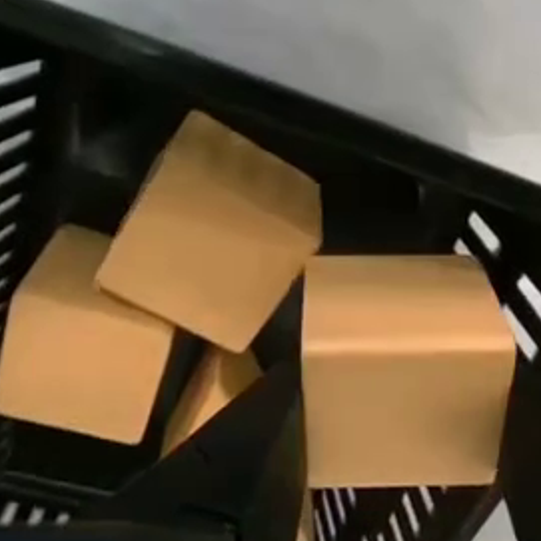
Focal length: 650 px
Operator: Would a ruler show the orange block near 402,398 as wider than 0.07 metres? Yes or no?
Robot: no
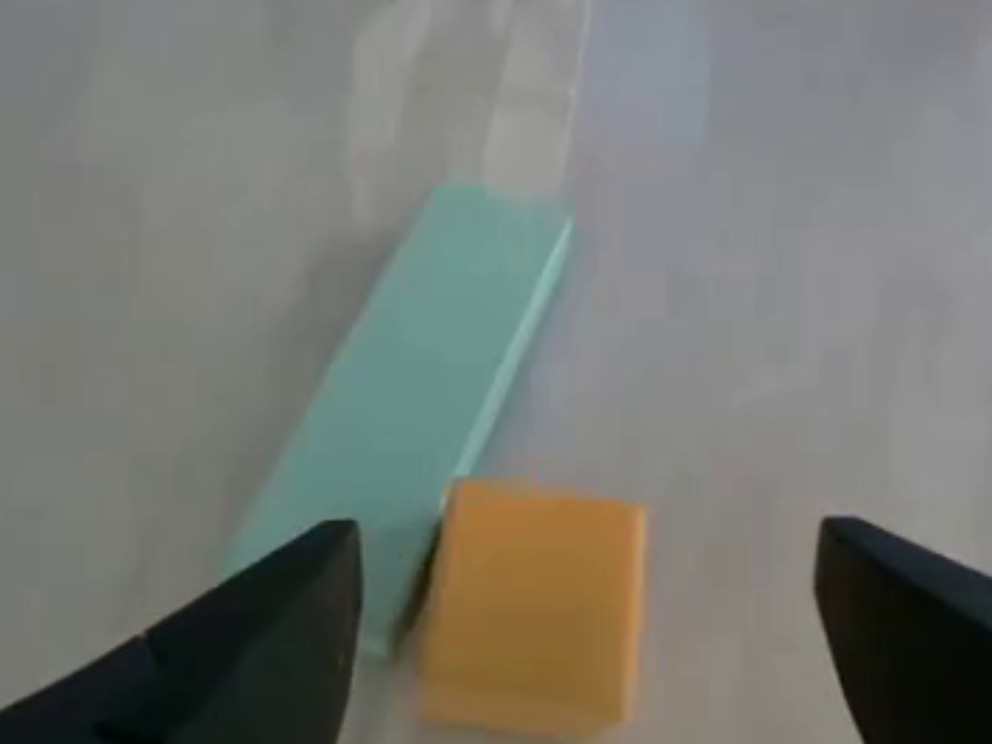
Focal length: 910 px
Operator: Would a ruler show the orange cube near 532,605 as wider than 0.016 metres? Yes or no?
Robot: yes
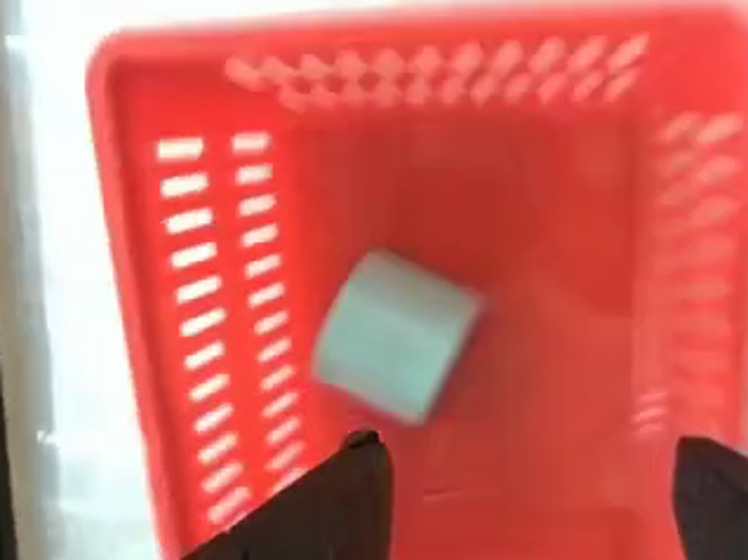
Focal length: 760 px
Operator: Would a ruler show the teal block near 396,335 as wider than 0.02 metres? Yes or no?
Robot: yes
